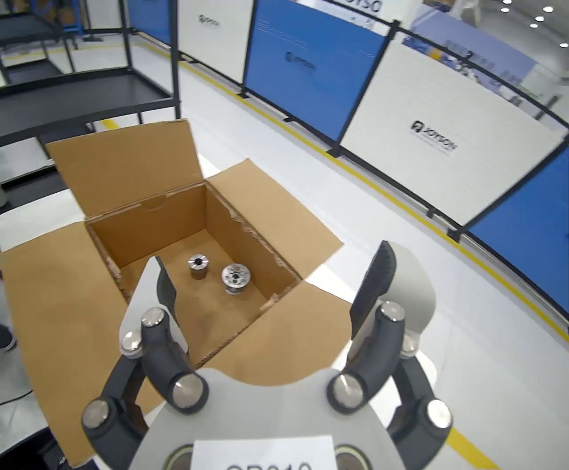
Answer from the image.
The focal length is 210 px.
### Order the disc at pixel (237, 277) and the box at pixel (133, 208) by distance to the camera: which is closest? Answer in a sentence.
That's the box.

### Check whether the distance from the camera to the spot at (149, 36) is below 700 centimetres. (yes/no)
Yes

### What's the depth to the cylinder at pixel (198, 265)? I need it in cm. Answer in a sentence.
The depth is 45 centimetres.

